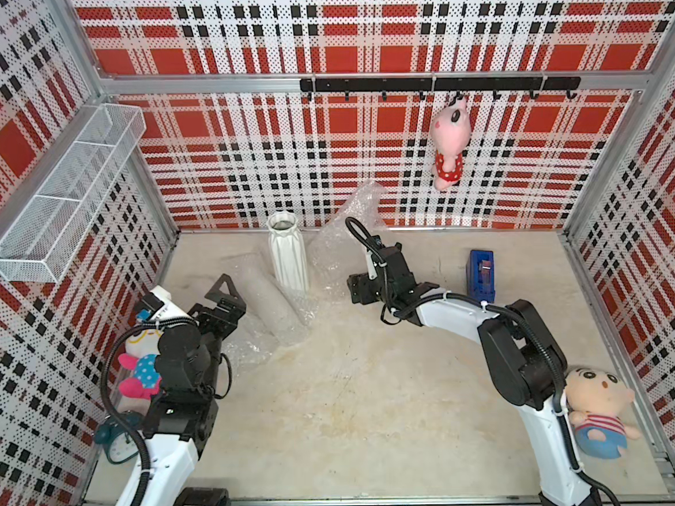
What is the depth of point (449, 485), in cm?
81.0
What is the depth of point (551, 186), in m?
1.162
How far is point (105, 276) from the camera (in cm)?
95.7
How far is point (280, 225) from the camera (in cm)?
96.4
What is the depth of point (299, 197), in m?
1.206
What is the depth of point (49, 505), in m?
0.779
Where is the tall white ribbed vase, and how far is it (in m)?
(286, 248), 0.942 m
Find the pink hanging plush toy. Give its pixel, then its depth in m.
(451, 123), 0.917 m
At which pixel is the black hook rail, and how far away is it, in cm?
(536, 84), 90.5 cm
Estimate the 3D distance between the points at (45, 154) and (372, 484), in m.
0.866
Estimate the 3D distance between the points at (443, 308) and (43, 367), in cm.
72.9
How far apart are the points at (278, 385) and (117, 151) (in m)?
0.572
